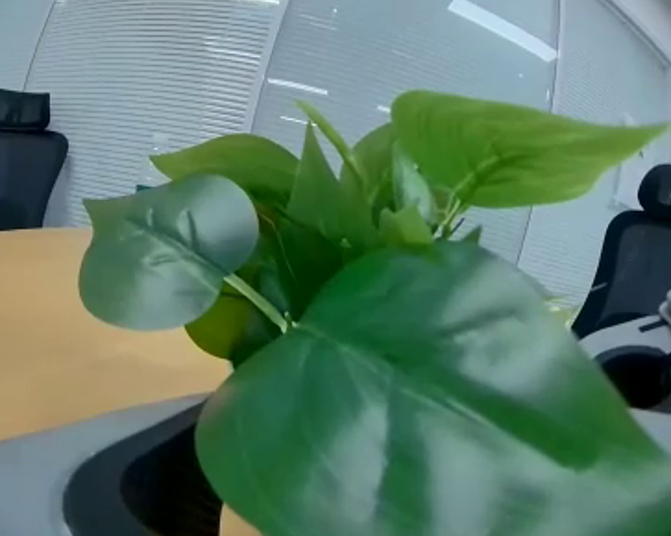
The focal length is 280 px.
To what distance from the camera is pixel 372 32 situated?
77.0cm

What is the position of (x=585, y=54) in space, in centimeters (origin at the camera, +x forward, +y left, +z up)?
(79.5, -114.6, 101.0)

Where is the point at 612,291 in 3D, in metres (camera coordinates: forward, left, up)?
(0.517, -0.707, -0.067)

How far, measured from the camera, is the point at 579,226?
0.979m

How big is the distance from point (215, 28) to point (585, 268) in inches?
71.97

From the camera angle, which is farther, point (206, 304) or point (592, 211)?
point (592, 211)

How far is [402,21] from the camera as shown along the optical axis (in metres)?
0.762

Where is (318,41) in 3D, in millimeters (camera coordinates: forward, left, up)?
(772, 71, 751)

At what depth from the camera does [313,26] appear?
757mm

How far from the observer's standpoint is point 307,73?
0.798 metres

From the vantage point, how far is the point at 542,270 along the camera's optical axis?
1.014 meters

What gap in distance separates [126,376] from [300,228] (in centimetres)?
20.7

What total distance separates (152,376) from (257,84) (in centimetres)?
90.6

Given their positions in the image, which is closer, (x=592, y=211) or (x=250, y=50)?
(x=250, y=50)

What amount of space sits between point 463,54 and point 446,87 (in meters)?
0.165

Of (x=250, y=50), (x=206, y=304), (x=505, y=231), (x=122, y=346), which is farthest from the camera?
(x=505, y=231)

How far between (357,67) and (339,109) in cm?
16.5

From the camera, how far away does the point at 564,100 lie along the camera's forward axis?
2.777 feet

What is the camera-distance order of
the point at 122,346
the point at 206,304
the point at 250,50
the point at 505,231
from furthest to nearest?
the point at 505,231 > the point at 250,50 > the point at 122,346 > the point at 206,304

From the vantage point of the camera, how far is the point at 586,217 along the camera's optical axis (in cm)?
97.1

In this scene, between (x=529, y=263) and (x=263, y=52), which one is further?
(x=529, y=263)

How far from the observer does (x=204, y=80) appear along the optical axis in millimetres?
779

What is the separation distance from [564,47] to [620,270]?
107.6 cm
